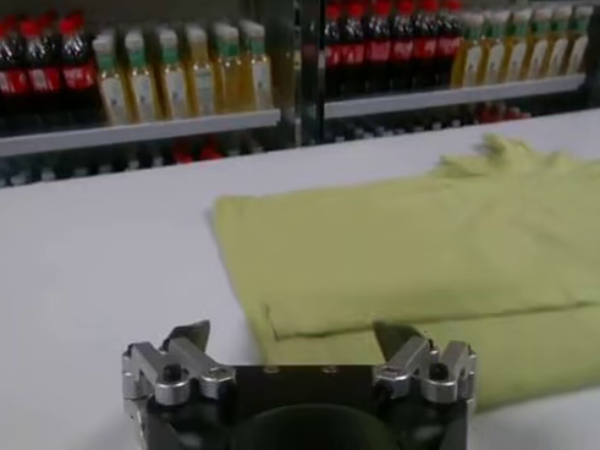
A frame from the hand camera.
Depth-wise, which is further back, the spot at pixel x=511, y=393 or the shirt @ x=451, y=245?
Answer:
The shirt @ x=451, y=245 is more distant.
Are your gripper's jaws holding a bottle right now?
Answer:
No, the gripper's jaws aren't holding a bottle.
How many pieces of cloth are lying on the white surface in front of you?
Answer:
There is one piece of cloth on the white surface.
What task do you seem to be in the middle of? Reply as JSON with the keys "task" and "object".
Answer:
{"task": "folding", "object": "yellow-green cloth garment"}
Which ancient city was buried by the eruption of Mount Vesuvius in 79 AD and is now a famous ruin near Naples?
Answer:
Pompeii
